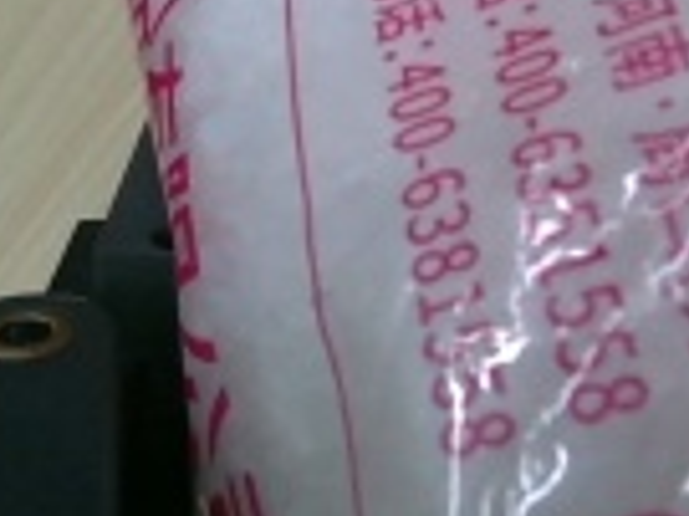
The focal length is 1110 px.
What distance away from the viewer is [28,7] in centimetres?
27.0

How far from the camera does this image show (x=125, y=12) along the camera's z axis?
0.254 metres

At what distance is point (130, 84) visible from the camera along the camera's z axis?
0.801ft

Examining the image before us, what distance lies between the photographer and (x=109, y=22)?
25.5 cm
